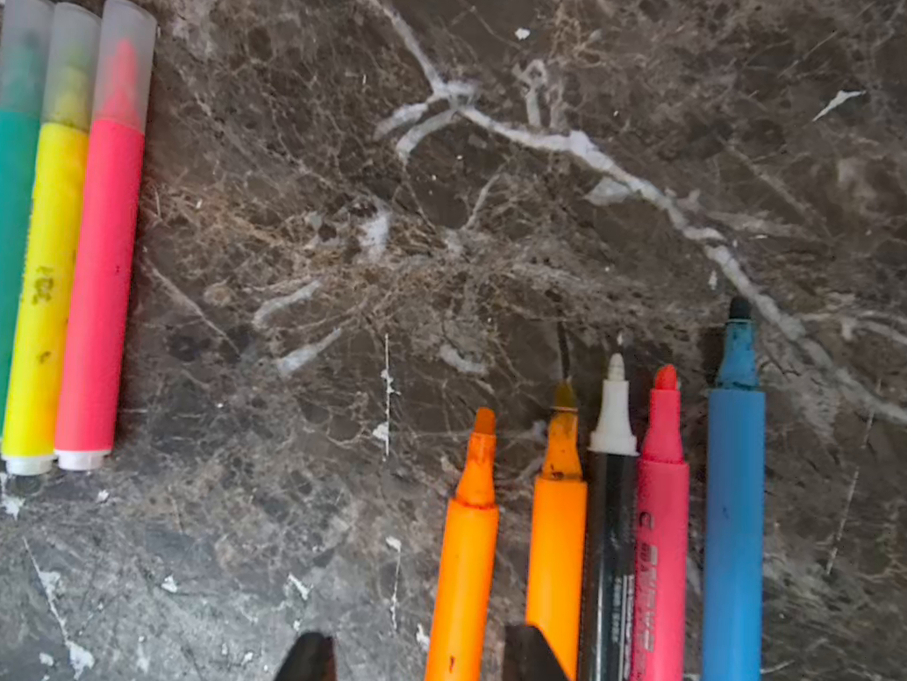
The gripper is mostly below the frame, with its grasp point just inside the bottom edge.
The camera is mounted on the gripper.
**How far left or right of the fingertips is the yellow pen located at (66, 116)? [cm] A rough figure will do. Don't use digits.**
Eleven centimetres to the left.

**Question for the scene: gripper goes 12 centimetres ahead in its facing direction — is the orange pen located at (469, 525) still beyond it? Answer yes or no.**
No.

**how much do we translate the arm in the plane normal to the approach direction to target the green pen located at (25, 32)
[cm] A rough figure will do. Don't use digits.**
Twelve centimetres to the left / eight centimetres up.

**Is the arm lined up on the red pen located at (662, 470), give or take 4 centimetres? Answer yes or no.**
No.

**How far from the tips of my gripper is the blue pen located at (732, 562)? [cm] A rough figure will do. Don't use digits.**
Eleven centimetres.

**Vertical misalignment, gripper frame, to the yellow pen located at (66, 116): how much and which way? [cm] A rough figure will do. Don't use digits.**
Six centimetres up.

